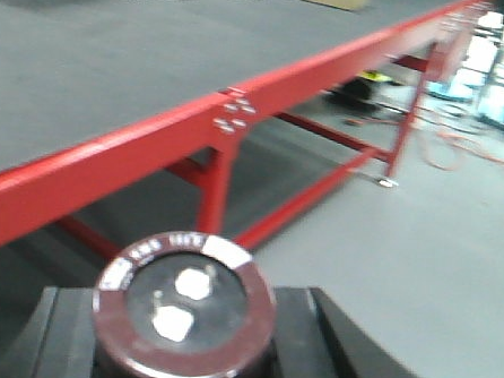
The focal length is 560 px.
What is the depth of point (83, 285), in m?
2.048
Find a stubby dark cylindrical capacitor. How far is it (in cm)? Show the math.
Pixel: (185, 301)
Opposite edges: (97, 349), (268, 349)
Span in pixels = 268 - 97 = 171 px
Physical span ≈ 2.8 cm
Distance = focal length * physical span / span in pixels = 560 * 2.8 / 171 = 9.2 cm
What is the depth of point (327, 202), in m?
2.846
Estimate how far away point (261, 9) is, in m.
1.601
